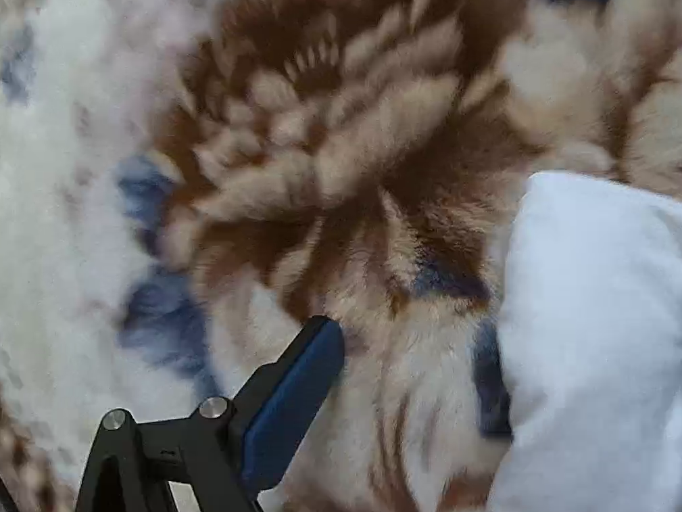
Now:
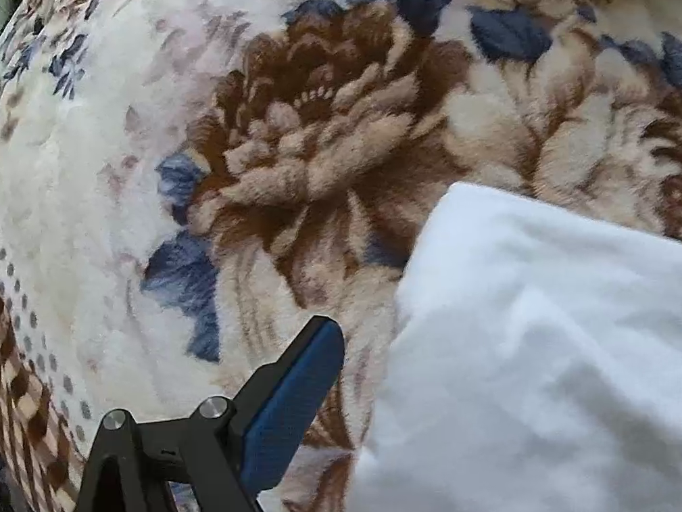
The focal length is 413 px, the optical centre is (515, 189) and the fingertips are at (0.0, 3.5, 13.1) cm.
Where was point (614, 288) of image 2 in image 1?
out of view
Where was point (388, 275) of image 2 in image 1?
[451, 308]
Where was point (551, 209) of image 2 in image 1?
[661, 200]
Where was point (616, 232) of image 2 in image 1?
out of view
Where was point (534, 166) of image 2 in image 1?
[623, 140]
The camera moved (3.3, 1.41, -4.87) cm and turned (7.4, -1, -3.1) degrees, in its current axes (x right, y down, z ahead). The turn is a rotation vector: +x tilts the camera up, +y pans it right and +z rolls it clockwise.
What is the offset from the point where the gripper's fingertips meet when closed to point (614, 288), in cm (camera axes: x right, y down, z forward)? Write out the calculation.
Same point in image 1: out of view, so can't triangulate
Depth ~ 14.6 cm
Right of the camera = (x - centre x) * depth / focal length = (614 - 515) * 14.6 / 413 = 3.5 cm
Down from the camera = (y - centre y) * depth / focal length = (288 - 189) * 14.6 / 413 = 3.5 cm
Offset = (right, down, depth) - fingertips = (3.5, 3.5, 14.6) - (0.0, 3.5, 13.1) = (3.5, 0.0, 1.5) cm
Between the fingers? maybe
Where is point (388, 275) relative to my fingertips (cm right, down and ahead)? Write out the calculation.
Same point in image 1: (451, 308)
Lens distortion: small
With the camera's turn undone = (451, 308) rotated by (-7.4, 1, 3.1) degrees = (447, 364)
Shift in y = 364 - 275 = 89 px
Pixels from centre = 364 - 189 = 175 px
Depth = (focal length * move down - pixels from centre * move ahead) / shift = (413 * 1.41 - 175 * (-4.87)) / 89 = (582.33 - (-852.25)) / 89 = 1434.58 / 89 = 16.1 cm
Right of the camera ~ -5.2 cm
Down from the camera ~ 3.5 cm
Offset = (right, down, depth) - fingertips = (-5.2, 3.5, 16.1) - (0.0, 3.5, 13.1) = (-5.2, 0.0, 3.0) cm
Between the fingers? no
